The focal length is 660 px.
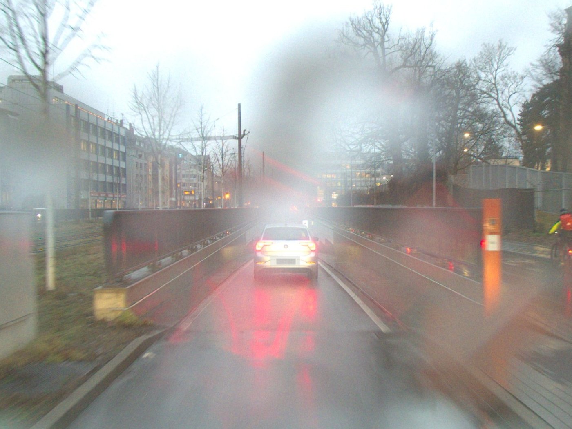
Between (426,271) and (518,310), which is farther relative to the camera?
(426,271)

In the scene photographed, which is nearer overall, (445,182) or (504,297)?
(504,297)

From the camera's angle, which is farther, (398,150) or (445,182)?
(398,150)

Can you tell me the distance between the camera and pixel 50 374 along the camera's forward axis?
6099 millimetres

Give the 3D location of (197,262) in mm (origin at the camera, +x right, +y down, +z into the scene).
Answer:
(-2107, 1082, 15800)

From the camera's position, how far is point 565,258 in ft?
54.0

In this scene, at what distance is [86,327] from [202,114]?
23030 mm

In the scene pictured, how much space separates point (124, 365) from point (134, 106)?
14734 mm

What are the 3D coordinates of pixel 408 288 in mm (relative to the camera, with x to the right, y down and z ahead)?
(2631, 1504, 14043)

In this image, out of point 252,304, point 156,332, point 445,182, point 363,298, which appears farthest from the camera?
point 445,182

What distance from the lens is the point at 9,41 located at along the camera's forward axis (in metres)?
10.5

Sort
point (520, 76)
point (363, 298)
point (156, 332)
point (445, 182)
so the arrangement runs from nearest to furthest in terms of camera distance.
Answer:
point (156, 332) < point (363, 298) < point (445, 182) < point (520, 76)

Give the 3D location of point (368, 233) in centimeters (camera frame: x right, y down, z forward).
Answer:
(290, 65, 2302)

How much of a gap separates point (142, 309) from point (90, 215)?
53.9 metres

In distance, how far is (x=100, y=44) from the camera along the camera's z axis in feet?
35.6

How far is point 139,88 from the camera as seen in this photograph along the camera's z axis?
67.2 feet

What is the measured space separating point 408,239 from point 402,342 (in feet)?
25.7

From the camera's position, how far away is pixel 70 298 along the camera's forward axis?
10.3 metres

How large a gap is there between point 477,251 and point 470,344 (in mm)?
3332

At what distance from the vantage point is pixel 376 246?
65.4ft

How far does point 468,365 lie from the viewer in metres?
6.37

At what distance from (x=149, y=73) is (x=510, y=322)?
14993 millimetres

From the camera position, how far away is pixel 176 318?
31.6 feet
